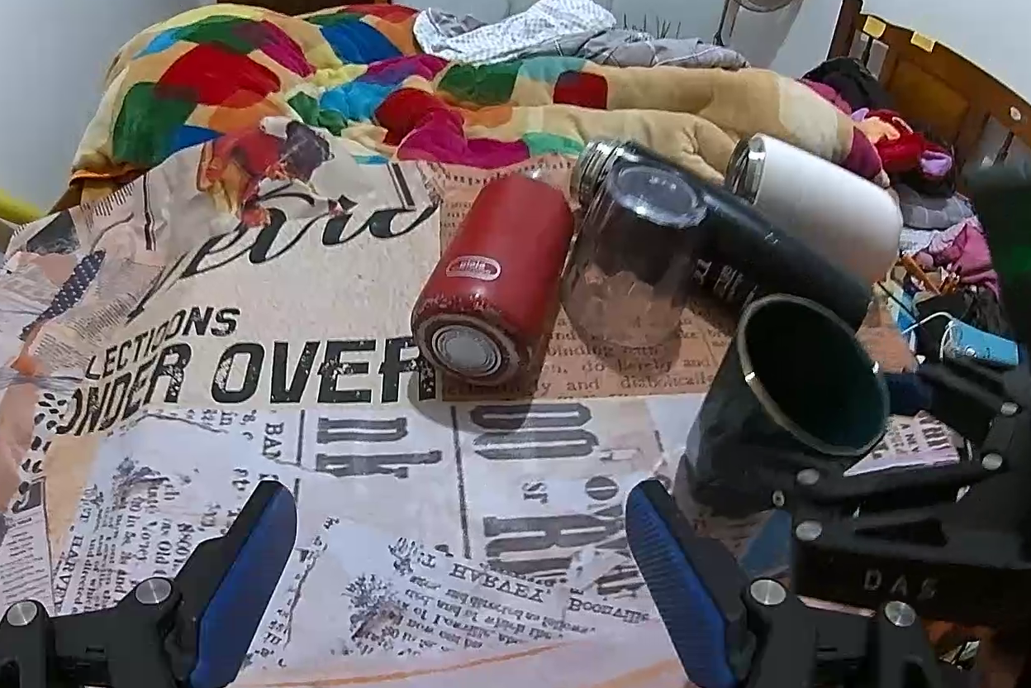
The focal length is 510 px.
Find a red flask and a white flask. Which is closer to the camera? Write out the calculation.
Red flask: at (498, 282), depth ≈ 21.3 cm
White flask: at (824, 203), depth ≈ 27.0 cm
Comparison: 21.3 < 27.0
Closer: red flask
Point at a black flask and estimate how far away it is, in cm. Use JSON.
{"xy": [775, 253], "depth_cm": 24.5}
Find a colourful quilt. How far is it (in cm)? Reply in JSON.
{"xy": [337, 69], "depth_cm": 75.5}
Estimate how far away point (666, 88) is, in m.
0.630
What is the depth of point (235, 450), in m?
0.224
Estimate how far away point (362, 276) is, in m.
0.302
